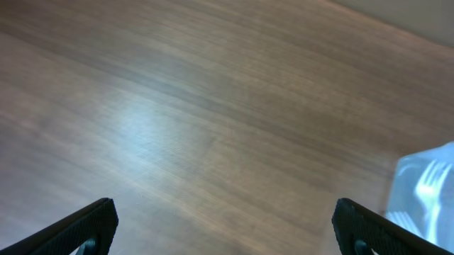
Question: From the wrist camera, does the white fork @ column 429, row 185 show up left or right of the gripper?
1) right
2) left
Answer: 1) right

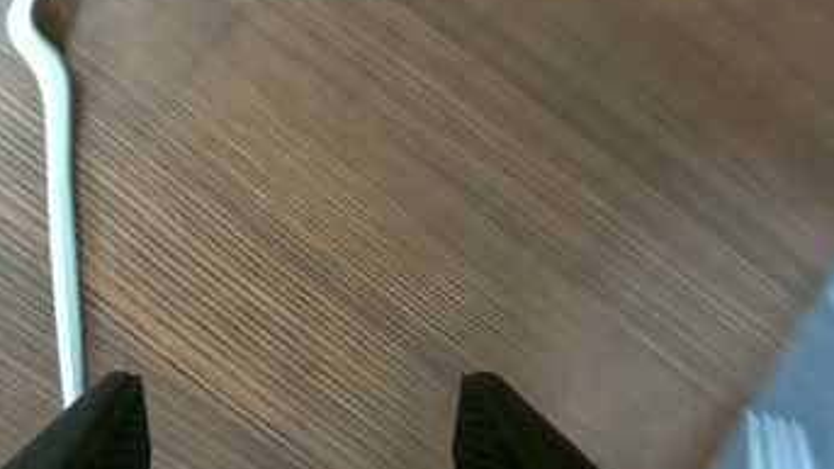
Question: From the wrist camera, does the glossy white plastic fork @ column 47, row 64 show up left or right of the gripper?
1) left
2) right
Answer: 1) left

